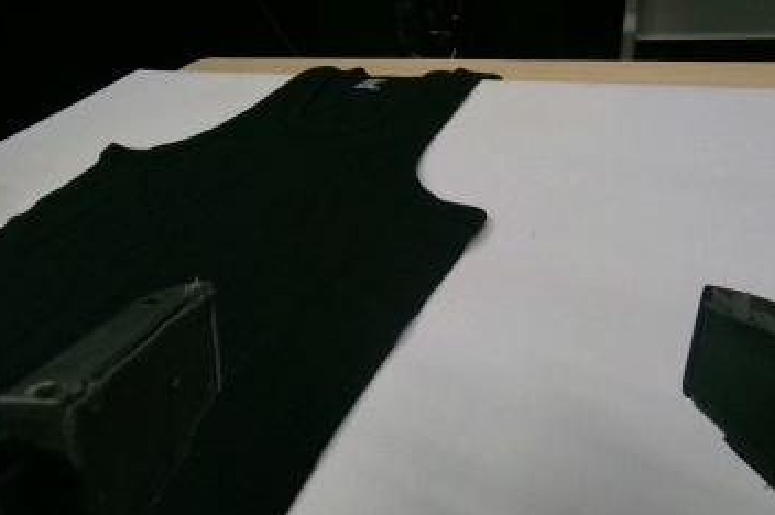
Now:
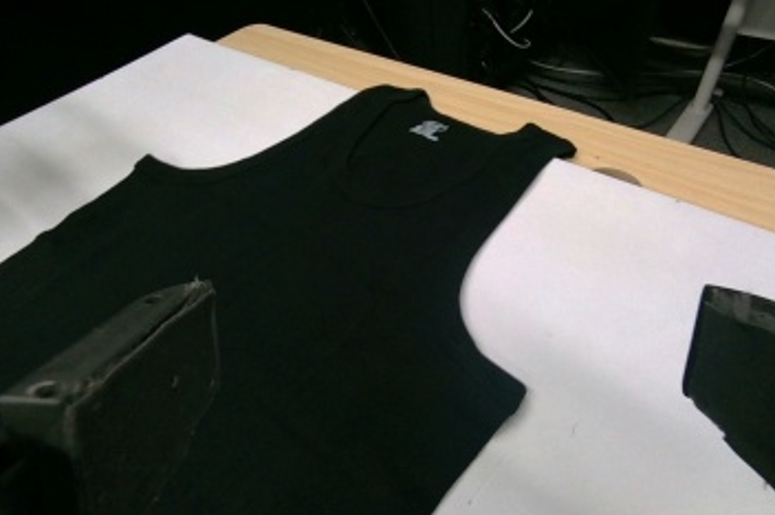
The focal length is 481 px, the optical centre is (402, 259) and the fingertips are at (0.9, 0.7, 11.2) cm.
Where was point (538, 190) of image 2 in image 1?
[472, 100]
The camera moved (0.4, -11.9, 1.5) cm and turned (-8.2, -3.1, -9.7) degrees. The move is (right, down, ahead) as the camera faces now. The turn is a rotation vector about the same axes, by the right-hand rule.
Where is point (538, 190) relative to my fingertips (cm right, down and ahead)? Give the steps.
Match in image 1: (472, 100)
Lens distortion: small
Without the rotation = (472, 100) rotated by (8.2, 3.1, 9.7) degrees = (538, 35)
Shift in y = 35 - 190 = -155 px
Pixels from centre = 35 - 259 = -224 px
Depth = (focal length × move down - pixels from centre × move ahead) / shift = (481 × (-11.9) - (-224) × 1.5) / (-155) = (-5723.9 - (-336)) / (-155) = -5387.9 / (-155) = 34.8 cm
Right of the camera = (x - centre x) × depth / focal length = (538 - 402) × 34.8 / 481 = 9.8 cm
Down from the camera = (y - centre y) × depth / focal length = (190 - 259) × 34.8 / 481 = -5.0 cm
From the fingertips = (right, down, depth) - fingertips = (9.8, -5.0, 34.8) - (0.9, 0.7, 11.2) = (8.9, -5.7, 23.6) cm
Is that point where the fingertips would close? no
